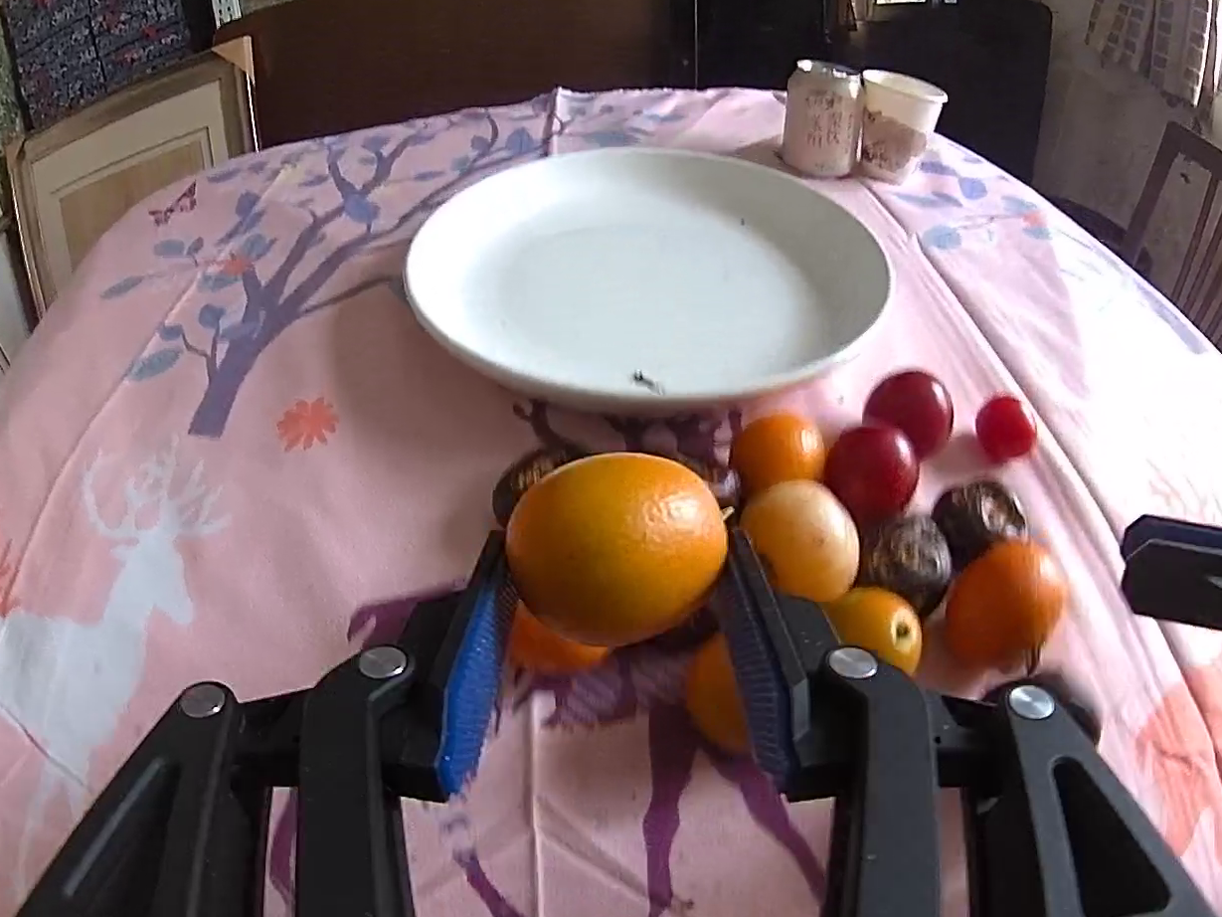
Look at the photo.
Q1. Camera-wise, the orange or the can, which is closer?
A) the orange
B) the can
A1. A) the orange

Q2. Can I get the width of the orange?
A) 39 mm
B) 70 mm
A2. A) 39 mm

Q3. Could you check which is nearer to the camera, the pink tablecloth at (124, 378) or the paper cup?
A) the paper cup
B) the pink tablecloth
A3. B) the pink tablecloth

